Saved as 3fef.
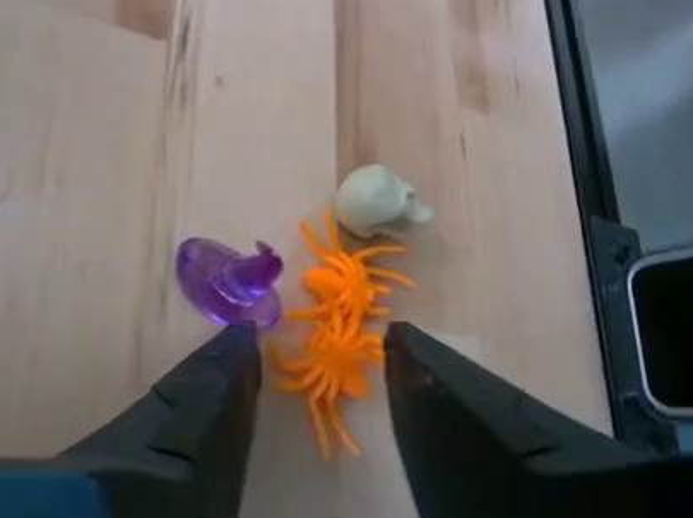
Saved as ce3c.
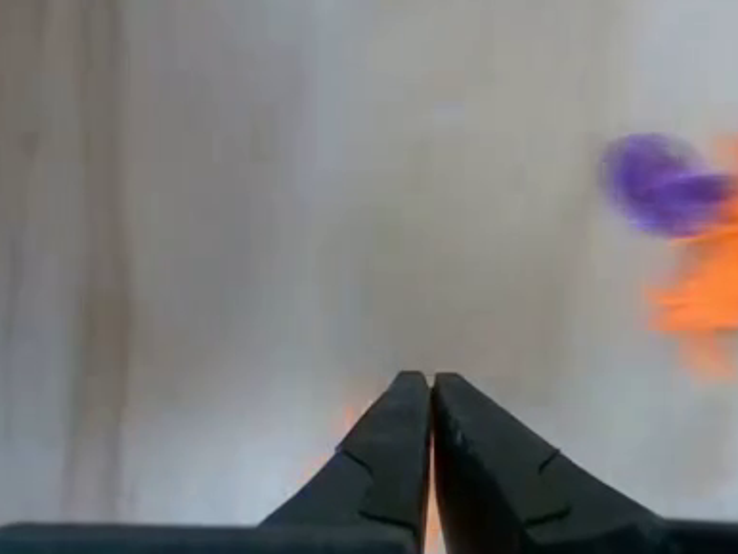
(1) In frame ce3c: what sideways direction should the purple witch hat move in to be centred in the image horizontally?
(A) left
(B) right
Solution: A
